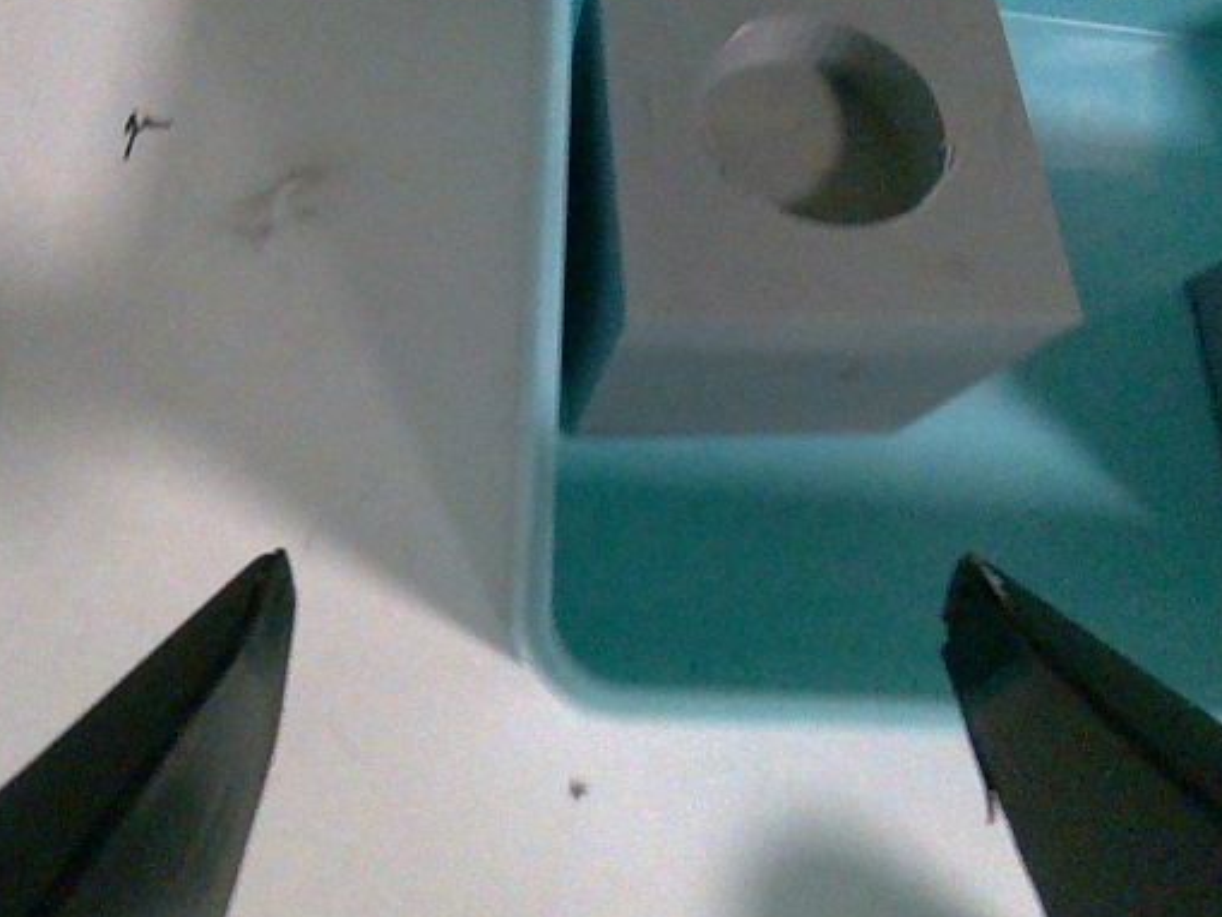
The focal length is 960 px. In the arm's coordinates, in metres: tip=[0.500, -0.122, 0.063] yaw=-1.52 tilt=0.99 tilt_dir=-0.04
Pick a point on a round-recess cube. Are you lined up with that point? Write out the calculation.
Round-recess cube: pixel (812, 229)
Going straight down, the gripper lands at: (536, 632)
Error right in the picture ≈ 0.057 m
Error up in the picture ≈ 0.082 m
Picture right, in the arm's axes = (cos(yaw), sin(yaw)) = (cos(-1.52), sin(-1.52)) = (0.051, -0.999)
Picture up, in the arm's axes = (-sin(yaw), cos(yaw)) = (0.999, 0.051)
Move = error right × picture right + error up × picture up = 0.057 × (0.051, -0.999) + 0.082 × (0.999, 0.051) = (0.085, -0.053) m
Goal = tip + move = (0.500, -0.122) + (0.085, -0.053) = (0.585, -0.175) m
Length of the move = √(0.085² + (-0.053)²) = 0.100 m
Lined up (within 0.02 m)? 0.100 ≥ 0.02, so no
